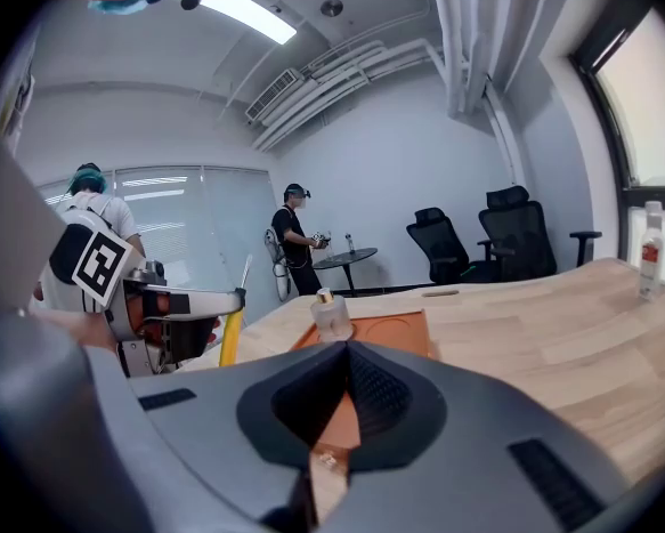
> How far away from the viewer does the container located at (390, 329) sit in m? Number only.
0.30
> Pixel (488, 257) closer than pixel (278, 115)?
yes
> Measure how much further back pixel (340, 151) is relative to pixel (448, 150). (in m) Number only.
0.68
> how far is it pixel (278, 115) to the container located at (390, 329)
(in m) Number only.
2.77
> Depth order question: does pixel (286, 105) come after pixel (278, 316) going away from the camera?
yes
